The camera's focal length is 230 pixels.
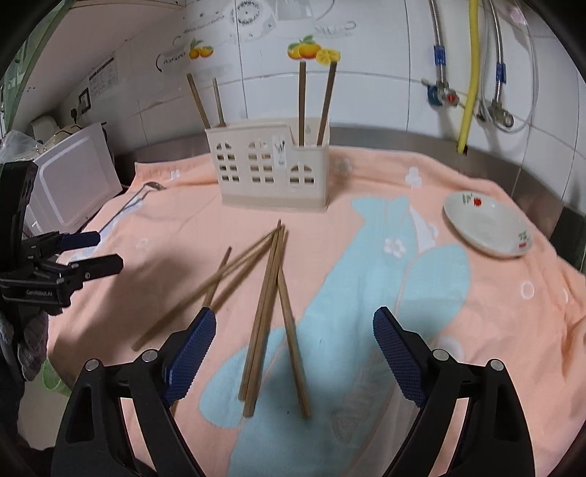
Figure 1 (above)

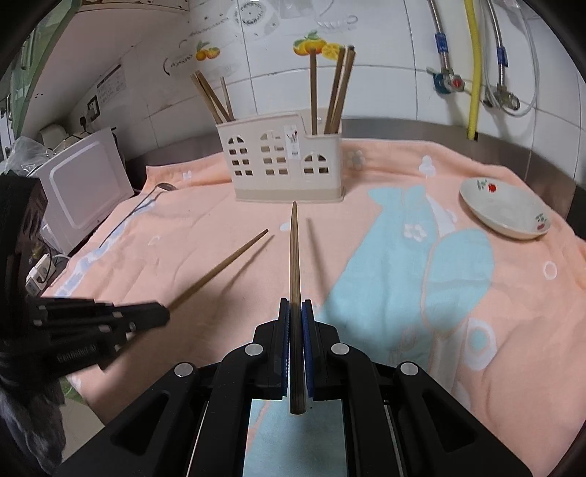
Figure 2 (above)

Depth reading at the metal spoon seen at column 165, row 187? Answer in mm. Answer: 460
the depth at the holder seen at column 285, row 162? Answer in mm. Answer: 318
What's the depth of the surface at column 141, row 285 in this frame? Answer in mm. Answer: 250
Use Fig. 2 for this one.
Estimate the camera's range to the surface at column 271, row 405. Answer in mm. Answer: 134
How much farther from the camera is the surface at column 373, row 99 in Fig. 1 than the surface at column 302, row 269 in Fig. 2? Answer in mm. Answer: 99
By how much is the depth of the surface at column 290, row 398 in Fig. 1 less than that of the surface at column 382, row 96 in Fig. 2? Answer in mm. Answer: 177
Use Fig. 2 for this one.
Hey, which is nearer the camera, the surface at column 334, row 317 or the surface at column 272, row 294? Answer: surface at column 334, row 317
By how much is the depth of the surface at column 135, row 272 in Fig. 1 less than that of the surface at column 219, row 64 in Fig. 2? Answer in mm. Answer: 75
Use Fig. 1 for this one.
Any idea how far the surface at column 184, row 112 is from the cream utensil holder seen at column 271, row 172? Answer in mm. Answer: 331
